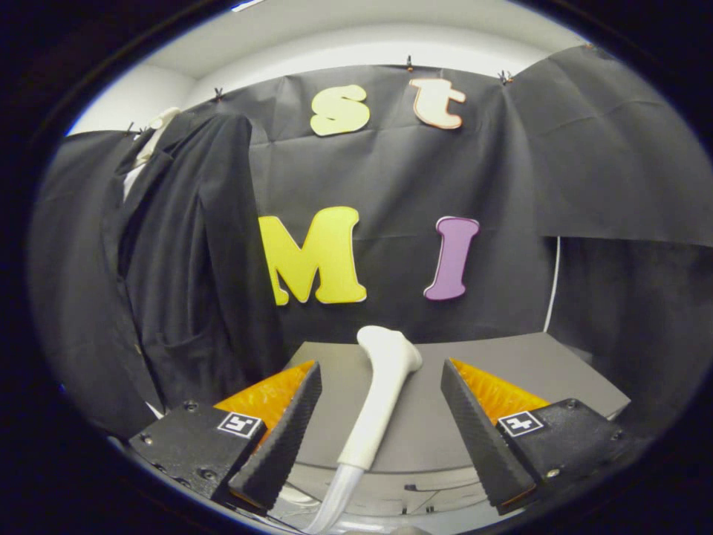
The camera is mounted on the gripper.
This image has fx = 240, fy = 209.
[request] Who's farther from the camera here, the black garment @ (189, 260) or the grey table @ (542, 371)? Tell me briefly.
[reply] Farther: the grey table
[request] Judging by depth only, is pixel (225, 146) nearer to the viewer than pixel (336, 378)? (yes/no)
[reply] yes
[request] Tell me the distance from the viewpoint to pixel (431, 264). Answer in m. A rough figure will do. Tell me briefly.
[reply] About 0.70 m.
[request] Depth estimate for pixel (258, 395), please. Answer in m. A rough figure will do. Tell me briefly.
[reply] 0.09 m or so.
